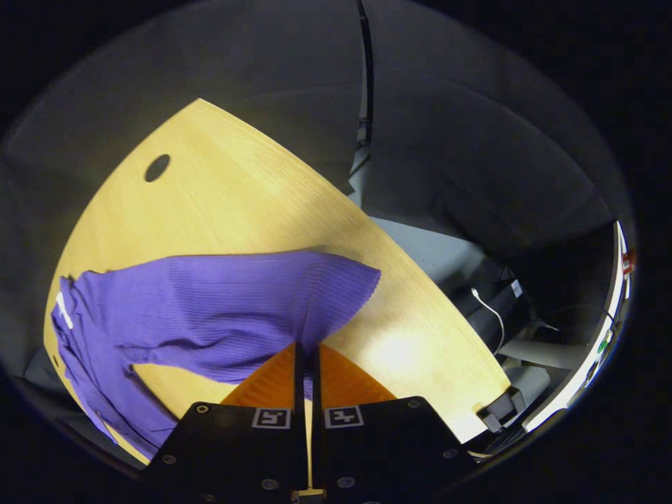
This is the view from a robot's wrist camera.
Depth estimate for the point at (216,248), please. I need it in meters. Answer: Estimated at 0.195 meters.
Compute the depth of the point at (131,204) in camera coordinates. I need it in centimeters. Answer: It's 21.9 centimeters away.
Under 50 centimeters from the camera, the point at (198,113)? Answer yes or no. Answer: yes
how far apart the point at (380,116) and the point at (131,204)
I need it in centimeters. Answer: I get 64.3 centimeters.
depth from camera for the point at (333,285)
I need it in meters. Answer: 0.164 meters, roughly.
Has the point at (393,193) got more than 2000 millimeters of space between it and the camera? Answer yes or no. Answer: no
